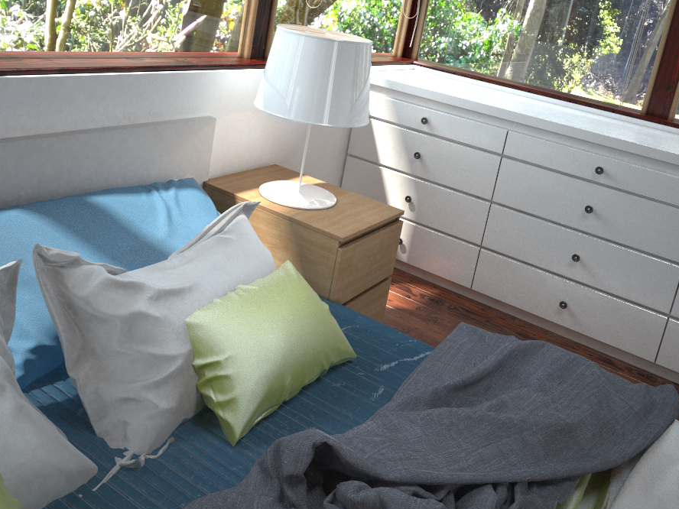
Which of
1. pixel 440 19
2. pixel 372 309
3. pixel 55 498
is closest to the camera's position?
pixel 55 498

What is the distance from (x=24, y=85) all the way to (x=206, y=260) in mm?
651

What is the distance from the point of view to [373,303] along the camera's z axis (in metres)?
2.48

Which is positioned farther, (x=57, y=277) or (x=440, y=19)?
(x=440, y=19)

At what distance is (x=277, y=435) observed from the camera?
156 cm

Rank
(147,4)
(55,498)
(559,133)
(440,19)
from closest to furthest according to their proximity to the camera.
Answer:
(55,498) < (147,4) < (559,133) < (440,19)

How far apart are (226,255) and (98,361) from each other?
421mm

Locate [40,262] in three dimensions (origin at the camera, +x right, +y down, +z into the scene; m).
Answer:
(-0.61, 0.01, 1.41)

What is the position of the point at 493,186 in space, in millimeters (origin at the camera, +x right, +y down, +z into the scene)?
(664, -292, 2860)

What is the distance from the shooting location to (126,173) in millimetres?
2044

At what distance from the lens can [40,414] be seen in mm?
1338

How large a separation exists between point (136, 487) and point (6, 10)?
4.03 feet

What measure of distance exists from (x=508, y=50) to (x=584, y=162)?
1.01 m

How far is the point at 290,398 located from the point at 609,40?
7.96 ft

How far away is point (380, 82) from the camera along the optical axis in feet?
9.90

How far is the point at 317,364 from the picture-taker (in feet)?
5.54

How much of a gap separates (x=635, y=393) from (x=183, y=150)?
151 centimetres

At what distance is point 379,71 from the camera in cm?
320

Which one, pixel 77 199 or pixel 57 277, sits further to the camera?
pixel 77 199

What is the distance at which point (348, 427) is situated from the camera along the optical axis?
1628 mm

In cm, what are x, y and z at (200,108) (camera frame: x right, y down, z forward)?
(-48, -50, 226)

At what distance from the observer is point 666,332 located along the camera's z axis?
265 cm

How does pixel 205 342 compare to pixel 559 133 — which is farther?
pixel 559 133
